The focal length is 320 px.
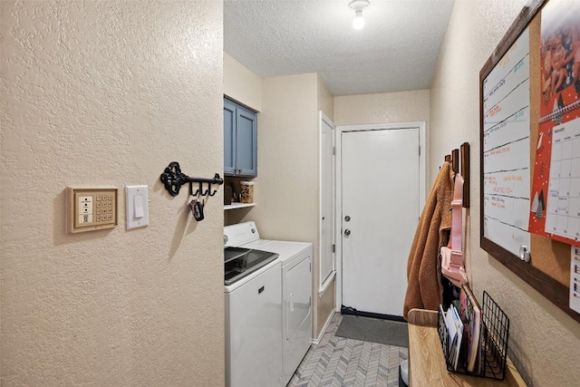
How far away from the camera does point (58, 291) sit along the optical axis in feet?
2.40

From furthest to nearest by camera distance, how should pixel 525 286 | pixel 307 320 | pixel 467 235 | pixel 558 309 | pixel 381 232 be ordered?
1. pixel 381 232
2. pixel 307 320
3. pixel 467 235
4. pixel 525 286
5. pixel 558 309

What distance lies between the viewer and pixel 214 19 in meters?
1.31

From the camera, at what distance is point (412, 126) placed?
3258 mm

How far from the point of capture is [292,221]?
288 cm

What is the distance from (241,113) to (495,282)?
85.0 inches

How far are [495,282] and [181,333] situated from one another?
1.10 metres

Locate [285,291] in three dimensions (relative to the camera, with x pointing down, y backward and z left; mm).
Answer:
(663, -2154, 34)

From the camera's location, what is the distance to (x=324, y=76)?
286 centimetres

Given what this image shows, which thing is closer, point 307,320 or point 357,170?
point 307,320

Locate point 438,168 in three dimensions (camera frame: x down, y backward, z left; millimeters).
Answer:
(-204, -2551, -1188)

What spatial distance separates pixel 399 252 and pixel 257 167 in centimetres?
171

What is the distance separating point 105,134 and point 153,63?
30 cm

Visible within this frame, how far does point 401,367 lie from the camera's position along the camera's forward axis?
218 centimetres

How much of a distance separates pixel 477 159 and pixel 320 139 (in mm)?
1658

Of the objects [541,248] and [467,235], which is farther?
[467,235]

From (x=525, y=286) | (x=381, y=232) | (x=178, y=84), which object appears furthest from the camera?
(x=381, y=232)

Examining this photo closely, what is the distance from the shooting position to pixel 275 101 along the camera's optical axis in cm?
288

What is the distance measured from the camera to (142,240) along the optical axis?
0.97 metres

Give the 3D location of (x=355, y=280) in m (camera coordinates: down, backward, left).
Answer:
(0.95, -3.48, -0.72)

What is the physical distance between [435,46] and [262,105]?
147 centimetres

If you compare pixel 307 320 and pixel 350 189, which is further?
pixel 350 189

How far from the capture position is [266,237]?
296 cm
